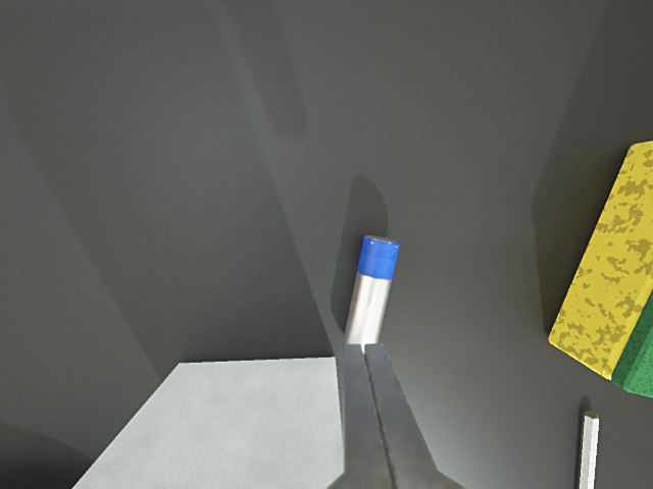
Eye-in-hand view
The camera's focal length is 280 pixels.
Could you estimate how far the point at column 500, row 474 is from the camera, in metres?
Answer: 0.140
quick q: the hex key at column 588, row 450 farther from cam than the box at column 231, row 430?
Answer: Yep.
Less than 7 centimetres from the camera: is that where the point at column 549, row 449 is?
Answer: Nope.
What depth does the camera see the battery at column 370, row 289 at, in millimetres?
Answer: 108
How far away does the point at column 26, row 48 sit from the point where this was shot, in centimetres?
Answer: 10.4
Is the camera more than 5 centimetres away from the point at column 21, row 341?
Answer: Yep.
